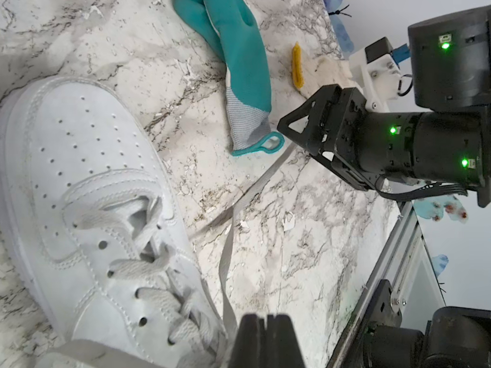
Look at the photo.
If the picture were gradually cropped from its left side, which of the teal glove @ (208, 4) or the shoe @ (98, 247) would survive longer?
the teal glove
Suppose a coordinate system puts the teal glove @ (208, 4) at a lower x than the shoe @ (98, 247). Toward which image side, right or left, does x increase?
left
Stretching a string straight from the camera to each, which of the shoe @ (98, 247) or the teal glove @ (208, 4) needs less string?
the shoe
